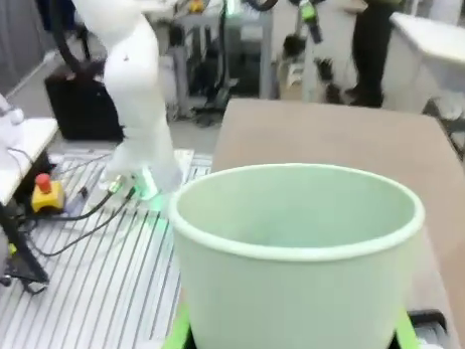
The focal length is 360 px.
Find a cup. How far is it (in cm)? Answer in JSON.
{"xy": [295, 283], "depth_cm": 7.4}
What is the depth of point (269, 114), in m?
0.925
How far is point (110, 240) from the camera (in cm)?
77.8
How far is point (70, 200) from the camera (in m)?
0.852
